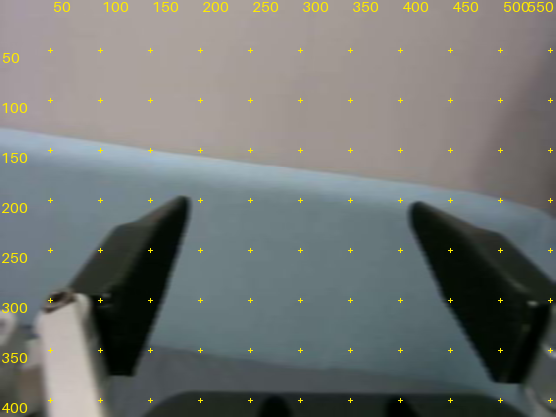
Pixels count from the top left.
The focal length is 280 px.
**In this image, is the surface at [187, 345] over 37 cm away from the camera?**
Yes

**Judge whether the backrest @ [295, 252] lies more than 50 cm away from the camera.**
Yes

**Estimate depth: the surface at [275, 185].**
About 67.6 cm

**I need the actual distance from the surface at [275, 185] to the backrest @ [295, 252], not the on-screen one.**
About 13.5 cm

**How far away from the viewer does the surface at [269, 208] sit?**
About 68.2 cm

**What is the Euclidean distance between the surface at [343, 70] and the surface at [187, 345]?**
About 70.4 cm

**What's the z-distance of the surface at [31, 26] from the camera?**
About 75.4 cm

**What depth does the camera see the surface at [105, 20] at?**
About 74.9 cm

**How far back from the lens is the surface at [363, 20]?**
About 73.3 cm

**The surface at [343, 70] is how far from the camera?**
About 75.7 cm

